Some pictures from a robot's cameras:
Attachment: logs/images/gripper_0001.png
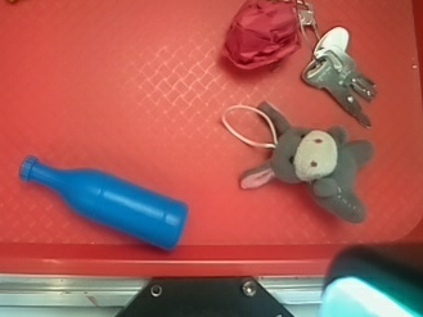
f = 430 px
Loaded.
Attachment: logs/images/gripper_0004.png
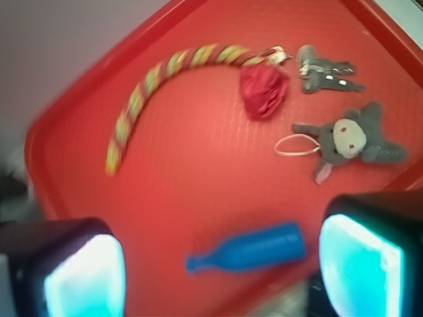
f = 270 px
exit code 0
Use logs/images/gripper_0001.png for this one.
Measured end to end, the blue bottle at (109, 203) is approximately 11.2 centimeters.
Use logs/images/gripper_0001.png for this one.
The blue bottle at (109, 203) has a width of 3.2 centimeters.
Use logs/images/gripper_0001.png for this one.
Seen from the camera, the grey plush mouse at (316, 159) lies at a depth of 25.8 centimeters.
